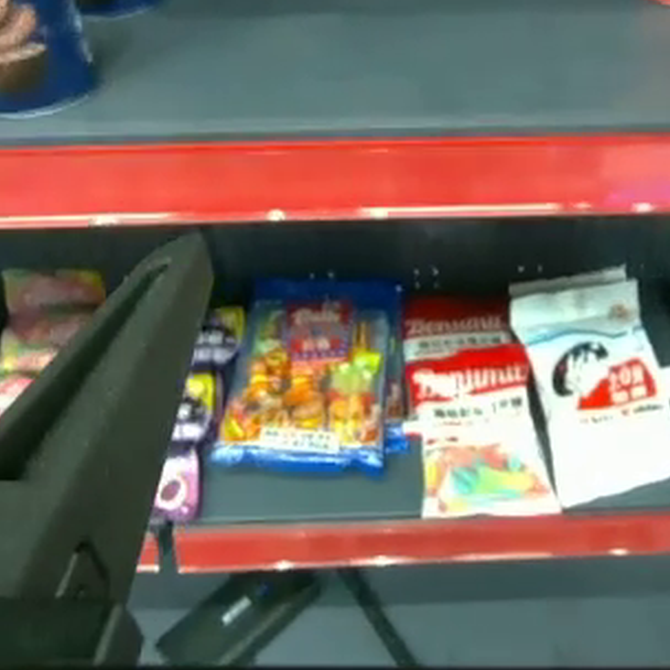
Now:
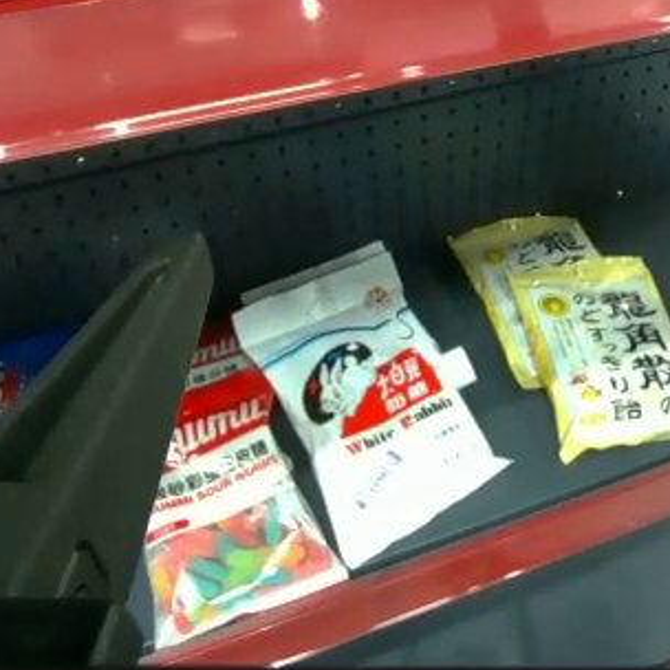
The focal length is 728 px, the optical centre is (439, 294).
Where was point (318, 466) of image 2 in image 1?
[552, 426]
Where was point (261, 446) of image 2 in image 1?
[518, 400]
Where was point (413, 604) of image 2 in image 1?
[606, 546]
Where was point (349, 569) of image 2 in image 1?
[562, 506]
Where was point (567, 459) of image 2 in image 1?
out of view
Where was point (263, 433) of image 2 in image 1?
[521, 391]
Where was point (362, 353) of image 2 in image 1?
[601, 353]
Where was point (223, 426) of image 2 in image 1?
[493, 378]
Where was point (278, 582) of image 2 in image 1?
[510, 499]
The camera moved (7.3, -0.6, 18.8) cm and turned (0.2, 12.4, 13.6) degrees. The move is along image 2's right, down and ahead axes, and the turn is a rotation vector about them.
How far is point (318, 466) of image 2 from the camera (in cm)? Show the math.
Same point in image 1: (552, 426)
Lens distortion: small
With the camera's turn undone = (552, 426) rotated by (-0.2, -12.4, -13.6) degrees = (423, 415)
Shift in x = 423 − 318 = 105 px
Pixels from centre = 423 − 439 = -16 px
Depth = (focal length × move right − pixels from centre × move ahead) / shift = (728 × 7.3 − (-16) × 18.8) / 105 = (5314.4 − (-300.8)) / 105 = 5615.2 / 105 = 53.5 cm
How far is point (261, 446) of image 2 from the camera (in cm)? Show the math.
Same point in image 1: (518, 400)
Lens distortion: small
With the camera's turn undone = (518, 400) rotated by (-0.2, -12.4, -13.6) degrees = (384, 399)
Shift in x = 384 − 261 = 123 px
Pixels from centre = 384 − 439 = -55 px
Depth = (focal length × move right − pixels from centre × move ahead) / shift = (728 × 7.3 − (-55) × 18.8) / 123 = (5314.4 − (-1034)) / 123 = 6348.4 / 123 = 51.6 cm
